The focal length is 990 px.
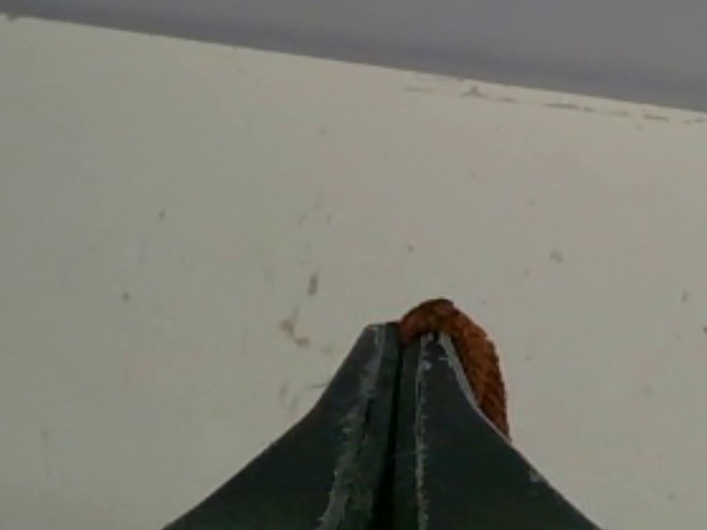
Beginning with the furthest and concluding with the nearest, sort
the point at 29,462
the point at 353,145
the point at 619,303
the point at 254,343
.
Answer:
the point at 353,145, the point at 619,303, the point at 254,343, the point at 29,462

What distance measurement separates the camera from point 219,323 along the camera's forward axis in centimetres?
57.8

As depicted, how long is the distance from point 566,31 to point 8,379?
440 mm

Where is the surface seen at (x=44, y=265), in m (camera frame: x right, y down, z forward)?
(-0.174, -0.001, 0.585)

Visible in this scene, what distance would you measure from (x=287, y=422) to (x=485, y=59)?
332mm

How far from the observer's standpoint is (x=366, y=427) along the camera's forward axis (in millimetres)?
103

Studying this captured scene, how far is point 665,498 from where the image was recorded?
0.55 m

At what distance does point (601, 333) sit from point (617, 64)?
0.24 m

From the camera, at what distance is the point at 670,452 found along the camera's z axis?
0.57 m

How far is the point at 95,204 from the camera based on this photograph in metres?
0.61

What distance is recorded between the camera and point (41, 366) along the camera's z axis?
0.55m

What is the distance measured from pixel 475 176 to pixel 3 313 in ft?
1.00

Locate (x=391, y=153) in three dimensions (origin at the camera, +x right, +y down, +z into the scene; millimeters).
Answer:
(27, -77, 675)

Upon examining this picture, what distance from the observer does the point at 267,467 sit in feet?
0.32

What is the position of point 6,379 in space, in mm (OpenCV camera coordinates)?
(-178, 58, 541)

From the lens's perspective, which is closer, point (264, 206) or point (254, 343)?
point (254, 343)

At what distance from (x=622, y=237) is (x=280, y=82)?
0.26 meters

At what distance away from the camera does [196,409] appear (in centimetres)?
54.5

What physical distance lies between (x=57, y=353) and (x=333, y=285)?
0.520ft

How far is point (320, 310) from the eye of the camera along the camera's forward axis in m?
0.59

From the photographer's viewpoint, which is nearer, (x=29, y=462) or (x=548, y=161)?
(x=29, y=462)

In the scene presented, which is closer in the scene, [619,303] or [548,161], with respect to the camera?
[619,303]

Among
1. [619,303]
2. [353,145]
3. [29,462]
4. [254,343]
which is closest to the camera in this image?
[29,462]
